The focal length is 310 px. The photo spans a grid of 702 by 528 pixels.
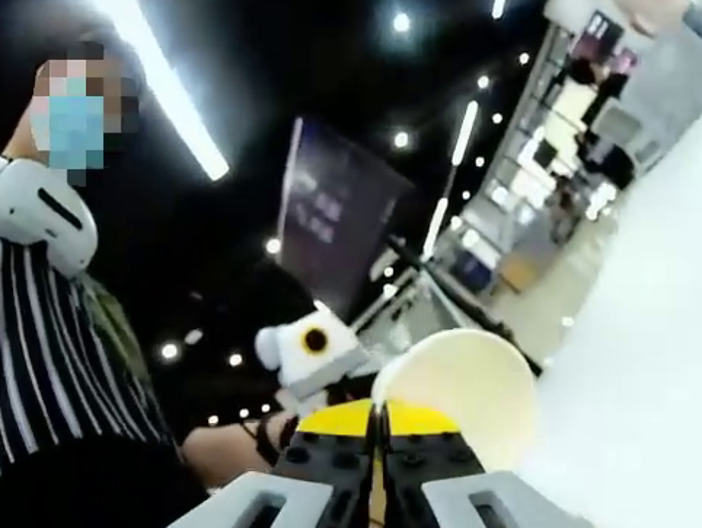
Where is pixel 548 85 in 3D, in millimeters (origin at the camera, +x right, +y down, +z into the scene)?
(3442, -3224, 3995)

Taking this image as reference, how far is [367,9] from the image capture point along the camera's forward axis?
6.224 ft

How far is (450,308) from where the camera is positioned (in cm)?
65.7

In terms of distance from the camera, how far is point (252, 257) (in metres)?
3.095

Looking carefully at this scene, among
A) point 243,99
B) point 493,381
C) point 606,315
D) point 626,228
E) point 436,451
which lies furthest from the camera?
point 243,99

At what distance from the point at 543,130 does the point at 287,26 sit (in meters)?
4.789

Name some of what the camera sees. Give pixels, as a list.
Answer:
- cup [463,384]

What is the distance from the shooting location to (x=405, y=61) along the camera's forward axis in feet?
8.397

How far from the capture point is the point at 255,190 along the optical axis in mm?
2598

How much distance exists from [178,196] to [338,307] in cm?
182.8

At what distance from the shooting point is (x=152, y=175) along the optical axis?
1820mm

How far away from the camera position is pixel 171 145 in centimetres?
178.2

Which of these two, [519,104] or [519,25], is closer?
[519,25]

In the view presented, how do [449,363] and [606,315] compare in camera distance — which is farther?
[606,315]

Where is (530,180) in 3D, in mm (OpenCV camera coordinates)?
(3195, -1519, 4721)

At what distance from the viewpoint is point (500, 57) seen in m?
3.298

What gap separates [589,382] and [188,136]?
1.969m

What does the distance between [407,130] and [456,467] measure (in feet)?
12.119
